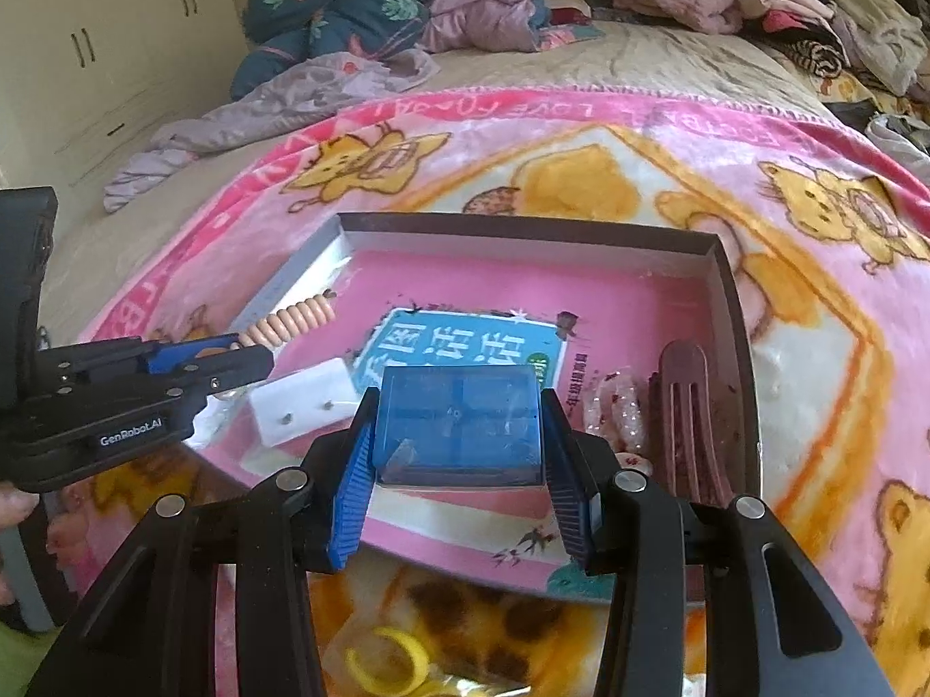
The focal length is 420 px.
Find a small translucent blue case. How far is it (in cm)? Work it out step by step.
Position in the image: (450, 426)
Opposite edges: (376, 428), (540, 426)
Size in the image = √((540 − 376)² + (428 − 426)²) = 164 px
Actual size ≈ 4.0 cm
Depth = focal length × actual size / size in the image = 420 × 4.0 / 164 = 10.2 cm
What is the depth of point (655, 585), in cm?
4.5
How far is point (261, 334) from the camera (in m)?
0.20
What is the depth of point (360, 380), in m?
0.25
